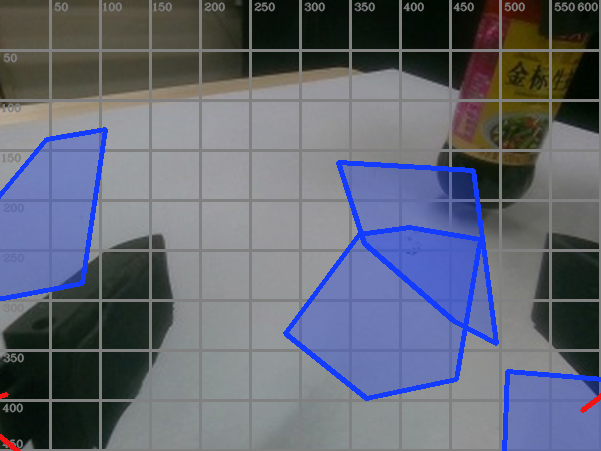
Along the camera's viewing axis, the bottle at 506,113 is 0.244 m out.
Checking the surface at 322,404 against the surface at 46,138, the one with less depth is the surface at 322,404.
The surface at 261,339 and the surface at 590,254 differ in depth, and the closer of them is the surface at 590,254.
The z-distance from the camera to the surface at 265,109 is 0.443 m.
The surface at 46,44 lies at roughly 1.309 m from the camera.
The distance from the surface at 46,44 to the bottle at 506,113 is 1.510 m.
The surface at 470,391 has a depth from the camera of 0.175 m.
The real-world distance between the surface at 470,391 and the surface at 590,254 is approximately 0.120 m.
